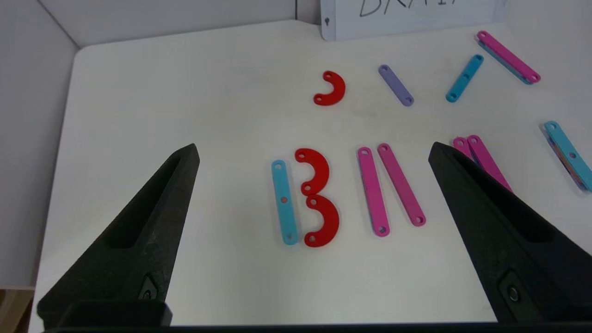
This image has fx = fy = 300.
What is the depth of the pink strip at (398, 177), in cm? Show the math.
Physical size ~ 12.8 cm
Edge pixels: (382, 144), (421, 225)
Size in the image = sqrt((421 - 382)**2 + (225 - 144)**2) = 90 px
Depth = focal length * physical size / size in the image = 300 * 12.8 / 90 = 42.7 cm
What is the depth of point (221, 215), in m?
0.407
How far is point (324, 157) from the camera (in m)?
0.441
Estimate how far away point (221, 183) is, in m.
0.427
